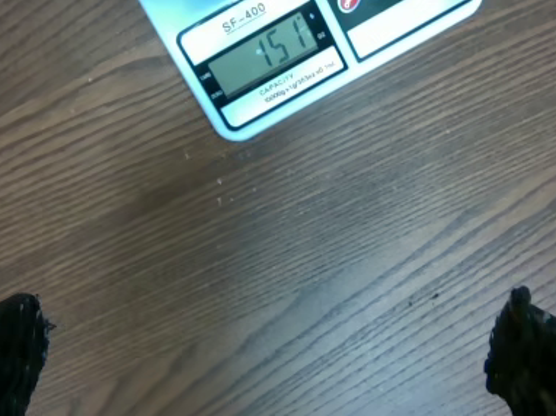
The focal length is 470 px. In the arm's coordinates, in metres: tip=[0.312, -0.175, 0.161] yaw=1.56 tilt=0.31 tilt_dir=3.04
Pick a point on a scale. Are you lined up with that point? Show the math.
Scale: at (318, 24)
Going straight down, the gripper lands at: (267, 172)
Gap right in the picture ≈ 0.023 m
Gap up in the picture ≈ 0.078 m
Picture right, in the arm's axes = (cos(yaw), sin(yaw)) = (cos(1.56), sin(1.56)) = (0.011, 1.000)
Picture up, in the arm's axes = (-sin(yaw), cos(yaw)) = (-1.000, 0.011)
Move = gap right × picture right + gap up × picture up = 0.023 × (0.011, 1.000) + 0.078 × (-1.000, 0.011) = (-0.078, 0.024) m
Goal = tip + move = (0.312, -0.175) + (-0.078, 0.024) = (0.234, -0.151) m
Length of the move = √((-0.078)² + 0.024²) = 0.082 m
Lined up (within 0.02 m)? 0.082 ≥ 0.02, so no
